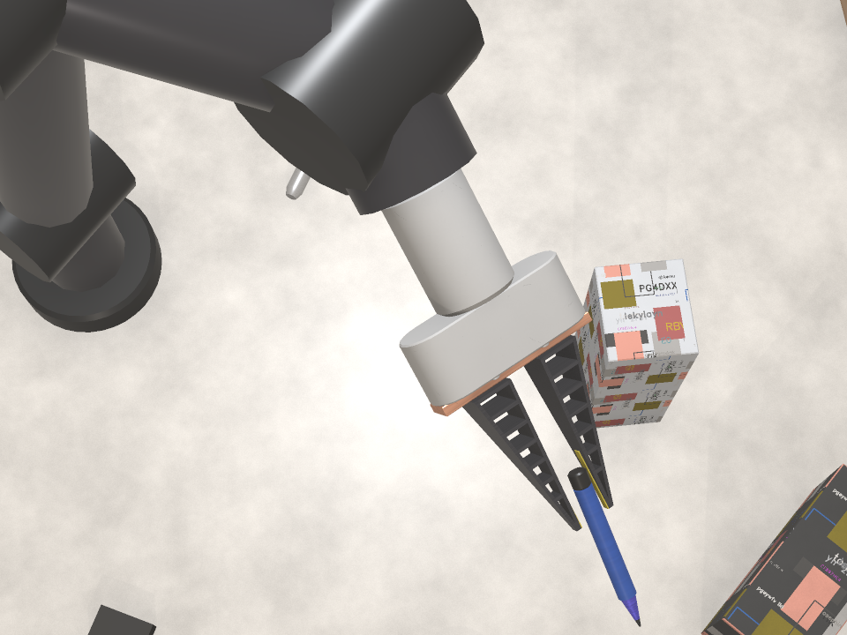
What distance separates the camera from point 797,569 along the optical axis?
1064mm

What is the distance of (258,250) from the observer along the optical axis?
1.252 metres

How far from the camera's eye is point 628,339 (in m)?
1.022

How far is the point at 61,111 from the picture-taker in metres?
0.819

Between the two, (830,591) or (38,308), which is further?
(38,308)

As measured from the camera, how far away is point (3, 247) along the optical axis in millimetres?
1106

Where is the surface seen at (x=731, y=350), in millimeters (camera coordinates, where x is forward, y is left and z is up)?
(1218, -262, -28)

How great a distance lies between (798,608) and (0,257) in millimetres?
724

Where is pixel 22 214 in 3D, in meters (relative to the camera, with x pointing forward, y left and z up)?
(1.028, 0.287, 0.074)

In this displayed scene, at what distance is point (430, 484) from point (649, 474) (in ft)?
0.595

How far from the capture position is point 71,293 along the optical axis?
120.3cm

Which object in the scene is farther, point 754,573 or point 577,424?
point 754,573

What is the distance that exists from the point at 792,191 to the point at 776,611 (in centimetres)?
39.5

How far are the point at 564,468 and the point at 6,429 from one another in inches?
18.35

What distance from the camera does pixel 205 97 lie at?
1302 millimetres

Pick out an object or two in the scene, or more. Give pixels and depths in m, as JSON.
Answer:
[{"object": "plug", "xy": [296, 184], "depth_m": 1.256}]

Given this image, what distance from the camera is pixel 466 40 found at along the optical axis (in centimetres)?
73.9

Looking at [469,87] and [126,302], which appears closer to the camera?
[126,302]
